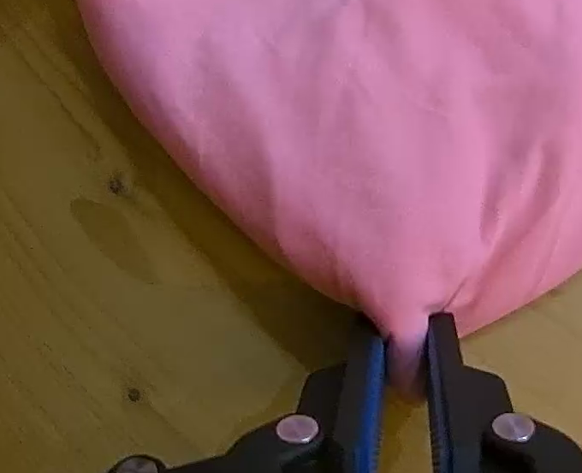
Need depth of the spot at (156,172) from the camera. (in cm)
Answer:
Depth: 14.8 centimeters.
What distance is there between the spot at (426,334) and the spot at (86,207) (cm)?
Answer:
Around 10.3 centimeters, point to point.
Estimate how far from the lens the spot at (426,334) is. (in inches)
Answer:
Close to 4.3 inches.
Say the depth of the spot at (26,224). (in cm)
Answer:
Approximately 15.2 centimeters.
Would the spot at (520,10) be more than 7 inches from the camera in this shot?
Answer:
nope
